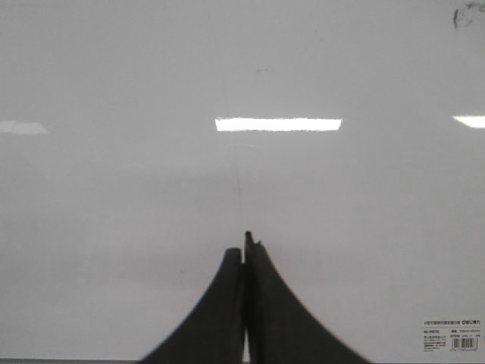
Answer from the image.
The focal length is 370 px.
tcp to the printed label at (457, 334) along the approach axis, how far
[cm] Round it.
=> About 16 cm
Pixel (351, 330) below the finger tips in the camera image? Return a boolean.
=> True
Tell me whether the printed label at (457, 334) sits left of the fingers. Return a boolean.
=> False
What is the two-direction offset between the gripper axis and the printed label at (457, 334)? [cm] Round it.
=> Right by 18 cm, down by 17 cm
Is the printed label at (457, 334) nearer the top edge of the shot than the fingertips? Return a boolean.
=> False
